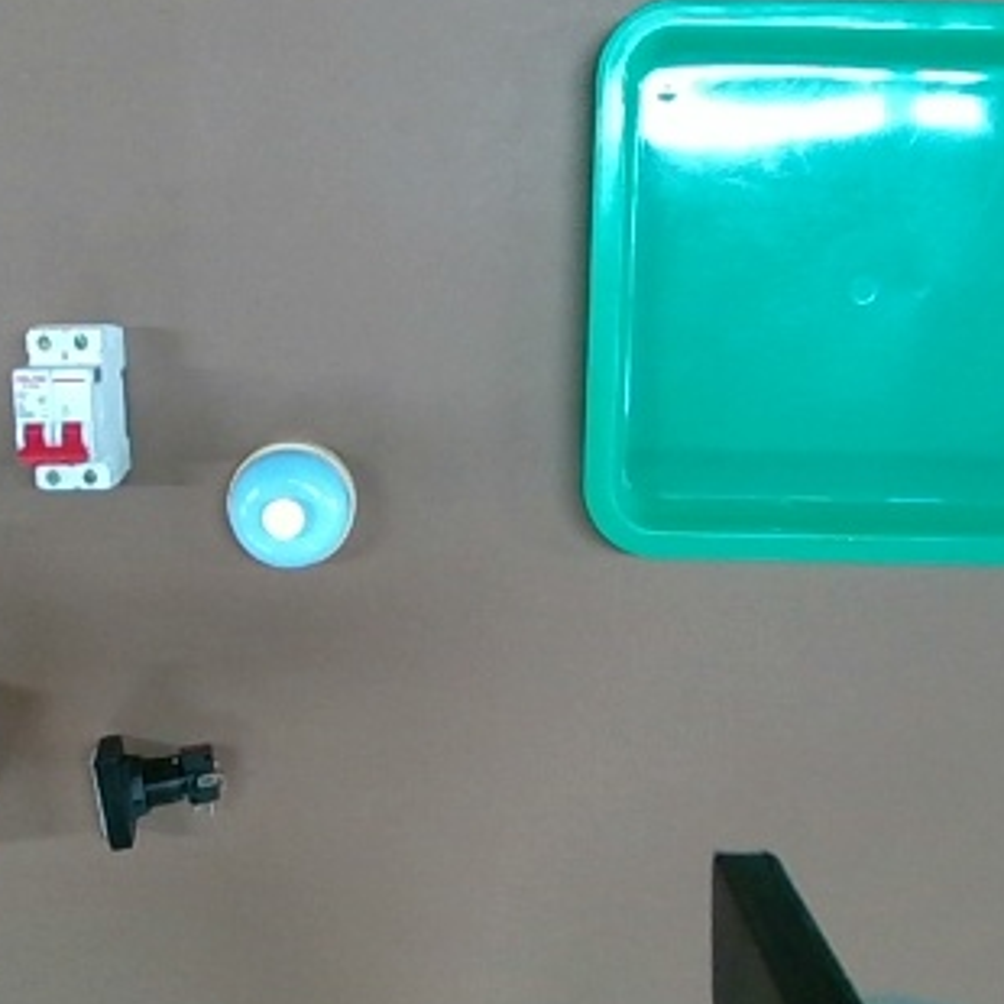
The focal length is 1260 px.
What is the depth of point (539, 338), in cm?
62.6
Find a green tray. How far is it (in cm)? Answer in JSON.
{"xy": [947, 263], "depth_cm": 61.3}
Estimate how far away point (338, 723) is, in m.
0.66
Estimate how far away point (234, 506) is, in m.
0.61
